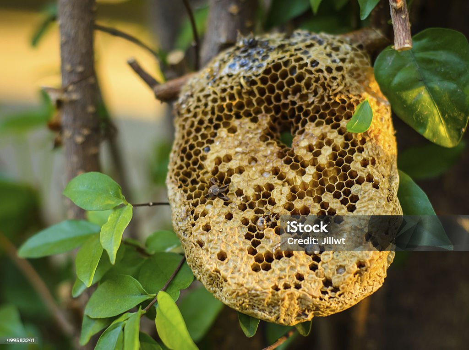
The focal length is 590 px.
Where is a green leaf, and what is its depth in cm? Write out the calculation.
Location: (58, 238)
Opposite edges: (18, 253), (96, 226)
Span in pixels = sqrt((96 - 18)**2 + (253 - 226)**2) = 83 px
True span ~ 3.2 cm
Depth = focal length * true span / span in pixels = 590 * 3.2 / 83 = 22.7 cm
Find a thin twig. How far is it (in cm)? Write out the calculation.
Location: (128, 38)
Opposite edges: (95, 23), (160, 57)
Span in pixels = sqrt((160 - 95)**2 + (57 - 23)**2) = 73 px
True span ~ 3.2 cm
Depth = focal length * true span / span in pixels = 590 * 3.2 / 73 = 25.9 cm
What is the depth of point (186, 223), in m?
0.198
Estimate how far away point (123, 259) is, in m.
0.217
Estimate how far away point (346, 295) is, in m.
0.183
